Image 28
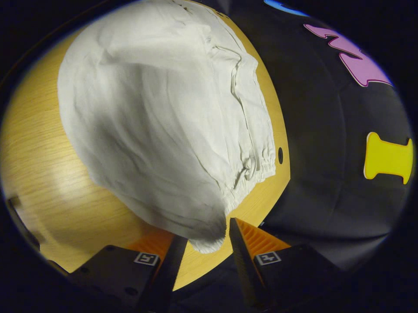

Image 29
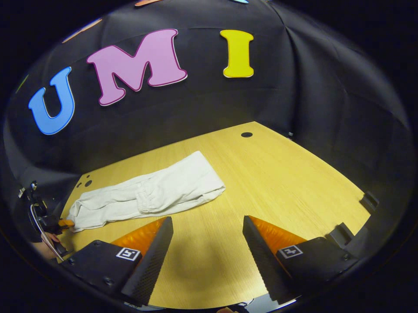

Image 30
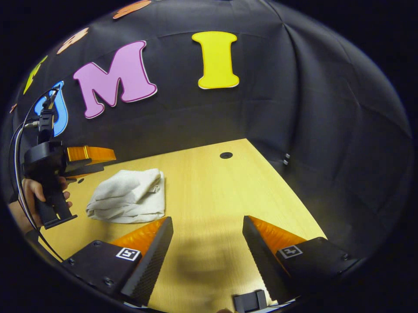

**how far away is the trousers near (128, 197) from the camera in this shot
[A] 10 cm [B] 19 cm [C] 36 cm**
C

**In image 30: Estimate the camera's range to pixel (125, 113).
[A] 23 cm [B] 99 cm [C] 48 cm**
C

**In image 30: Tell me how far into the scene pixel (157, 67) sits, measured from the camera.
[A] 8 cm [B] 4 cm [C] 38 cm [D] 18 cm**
C

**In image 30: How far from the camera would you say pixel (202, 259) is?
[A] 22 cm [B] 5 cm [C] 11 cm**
A

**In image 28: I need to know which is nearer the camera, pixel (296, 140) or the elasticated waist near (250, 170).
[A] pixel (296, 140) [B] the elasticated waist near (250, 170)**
B

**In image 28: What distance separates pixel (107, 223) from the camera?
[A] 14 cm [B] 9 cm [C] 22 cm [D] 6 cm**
B

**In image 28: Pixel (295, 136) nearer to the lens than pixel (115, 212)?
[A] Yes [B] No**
B

